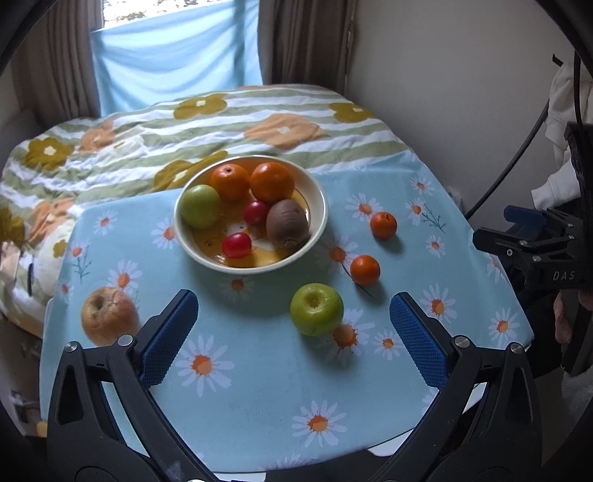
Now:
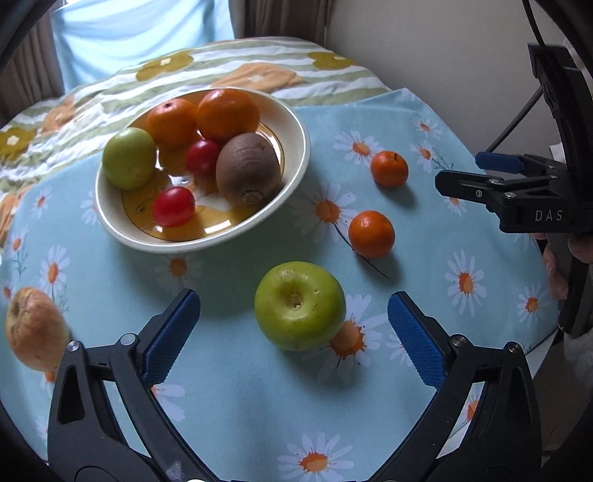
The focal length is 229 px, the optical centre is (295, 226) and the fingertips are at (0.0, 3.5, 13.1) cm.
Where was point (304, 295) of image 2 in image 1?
[320, 300]
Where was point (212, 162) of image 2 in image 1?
[262, 217]
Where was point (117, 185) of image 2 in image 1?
[191, 224]
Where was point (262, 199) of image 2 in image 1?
[296, 245]
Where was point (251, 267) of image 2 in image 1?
[287, 287]
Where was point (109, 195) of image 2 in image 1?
[184, 231]
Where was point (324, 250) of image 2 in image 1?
[334, 279]
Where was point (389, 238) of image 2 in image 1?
[376, 273]
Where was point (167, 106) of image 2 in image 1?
[228, 171]
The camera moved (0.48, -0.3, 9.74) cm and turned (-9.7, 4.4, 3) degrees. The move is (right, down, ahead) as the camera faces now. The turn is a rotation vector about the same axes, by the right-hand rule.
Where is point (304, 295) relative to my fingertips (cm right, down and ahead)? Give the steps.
In image 1: (320, 300)
Lens distortion: small
Corrected for the turn = (320, 300) rotated by (9.7, -4.4, -3) degrees = (304, 258)
Parallax in y = 258 - 295 = -37 px
Pixels from centre = 258 - 226 = 32 px
Depth = (focal length · move down - pixels from centre · move ahead) / parallax = (229 · (-0.3) - 32 · 9.74) / (-37) = (-68.7 - 311.68) / (-37) = -380.38 / (-37) = 10.3 cm
Right of the camera = (x - centre x) · depth / focal length = (304 - 295) · 10.3 / 229 = 0.4 cm
Down from the camera = (y - centre y) · depth / focal length = (295 - 226) · 10.3 / 229 = 3.1 cm
Offset = (right, down, depth) - fingertips = (0.4, 3.1, 10.3) - (0.0, 3.5, 13.1) = (0.4, -0.4, -2.8) cm
Would closing now pinch that exact spot? maybe
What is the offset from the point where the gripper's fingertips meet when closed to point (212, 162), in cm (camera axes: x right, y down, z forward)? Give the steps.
In image 1: (262, 217)
Lens distortion: too large to triangulate
Depth ≈ 17.2 cm
Right of the camera ≈ -6.7 cm
Down from the camera ≈ -5.2 cm
Offset = (right, down, depth) - fingertips = (-6.7, -5.2, 17.2) - (0.0, 3.5, 13.1) = (-6.7, -8.7, 4.1) cm
Would closing now pinch that exact spot? no
